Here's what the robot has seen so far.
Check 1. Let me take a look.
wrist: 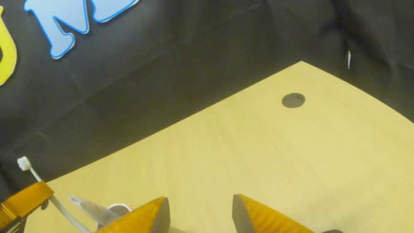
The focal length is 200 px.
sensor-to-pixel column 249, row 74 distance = 589 mm
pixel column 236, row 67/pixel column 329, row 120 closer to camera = pixel column 329, row 120
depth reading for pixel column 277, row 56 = 574 mm
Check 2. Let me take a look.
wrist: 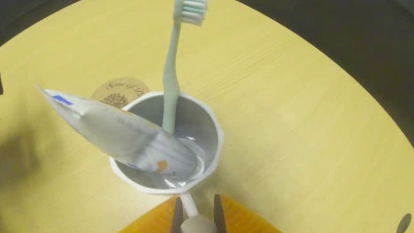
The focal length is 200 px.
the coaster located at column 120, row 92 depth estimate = 250 mm
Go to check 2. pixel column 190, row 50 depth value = 296 mm
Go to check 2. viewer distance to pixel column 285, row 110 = 244 mm
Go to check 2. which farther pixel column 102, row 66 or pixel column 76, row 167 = pixel column 102, row 66
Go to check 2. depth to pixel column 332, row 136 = 223 mm
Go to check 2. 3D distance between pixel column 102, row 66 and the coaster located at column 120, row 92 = 80 mm
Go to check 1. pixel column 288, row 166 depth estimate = 297 mm
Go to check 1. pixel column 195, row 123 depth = 505 mm
